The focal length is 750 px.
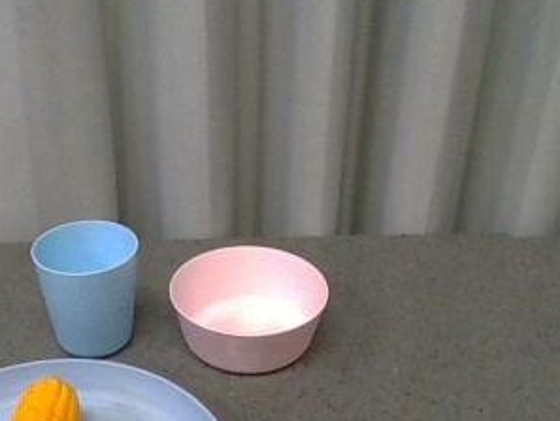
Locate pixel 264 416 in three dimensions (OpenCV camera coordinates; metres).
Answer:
(-0.011, 0.140, 0.503)

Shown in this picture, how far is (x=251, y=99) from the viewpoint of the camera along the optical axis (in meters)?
0.703

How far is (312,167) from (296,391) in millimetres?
253

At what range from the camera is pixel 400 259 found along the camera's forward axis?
70.9 cm

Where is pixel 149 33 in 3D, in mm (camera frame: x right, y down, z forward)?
(-113, -152, 648)

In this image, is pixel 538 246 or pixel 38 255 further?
pixel 538 246

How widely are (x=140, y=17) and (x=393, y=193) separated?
29.1 centimetres

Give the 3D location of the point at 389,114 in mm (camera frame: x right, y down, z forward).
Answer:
(100, -89, 718)

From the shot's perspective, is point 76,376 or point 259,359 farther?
point 259,359

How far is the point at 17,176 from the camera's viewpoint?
67.5 cm

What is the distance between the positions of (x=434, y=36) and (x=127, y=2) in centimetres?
26.5

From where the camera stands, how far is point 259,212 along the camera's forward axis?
2.494 ft

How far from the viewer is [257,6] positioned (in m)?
0.666

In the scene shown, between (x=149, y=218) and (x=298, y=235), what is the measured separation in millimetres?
149

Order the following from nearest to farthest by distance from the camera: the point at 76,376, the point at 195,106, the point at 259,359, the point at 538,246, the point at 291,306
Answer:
the point at 76,376, the point at 259,359, the point at 291,306, the point at 195,106, the point at 538,246

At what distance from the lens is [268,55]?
27.05 inches

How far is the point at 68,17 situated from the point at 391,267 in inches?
14.02

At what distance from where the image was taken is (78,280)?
1.650ft

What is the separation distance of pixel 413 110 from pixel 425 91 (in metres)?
0.020

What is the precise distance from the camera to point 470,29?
674mm

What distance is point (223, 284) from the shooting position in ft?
2.003

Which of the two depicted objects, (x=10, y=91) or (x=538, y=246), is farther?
(x=538, y=246)

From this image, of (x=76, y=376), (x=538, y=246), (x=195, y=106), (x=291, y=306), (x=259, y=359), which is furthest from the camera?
(x=538, y=246)
